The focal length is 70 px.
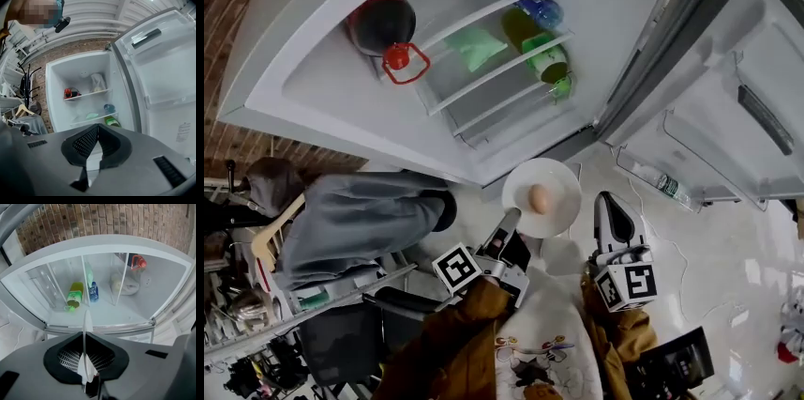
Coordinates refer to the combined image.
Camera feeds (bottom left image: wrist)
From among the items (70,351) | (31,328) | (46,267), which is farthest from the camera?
(31,328)

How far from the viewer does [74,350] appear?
0.081 m

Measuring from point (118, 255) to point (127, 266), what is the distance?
23.3cm

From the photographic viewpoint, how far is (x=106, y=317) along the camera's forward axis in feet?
1.581

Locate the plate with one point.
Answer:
(86, 329)

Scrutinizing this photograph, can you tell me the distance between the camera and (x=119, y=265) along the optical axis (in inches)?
21.58

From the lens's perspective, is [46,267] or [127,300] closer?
[46,267]

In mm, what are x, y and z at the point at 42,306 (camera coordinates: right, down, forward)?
(-368, 38, 368)

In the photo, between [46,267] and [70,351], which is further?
[46,267]

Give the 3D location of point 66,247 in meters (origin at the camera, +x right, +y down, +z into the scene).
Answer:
(-0.059, -0.112, 0.106)

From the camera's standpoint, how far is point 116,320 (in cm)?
46.8

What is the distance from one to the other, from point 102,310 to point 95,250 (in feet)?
1.389

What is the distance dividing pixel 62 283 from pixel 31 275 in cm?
33.6

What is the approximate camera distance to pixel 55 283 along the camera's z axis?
345 millimetres

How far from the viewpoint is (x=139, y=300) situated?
0.531 metres

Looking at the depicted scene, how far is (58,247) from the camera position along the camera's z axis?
102 mm

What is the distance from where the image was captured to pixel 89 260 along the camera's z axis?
0.504 metres

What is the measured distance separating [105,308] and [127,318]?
0.168 m
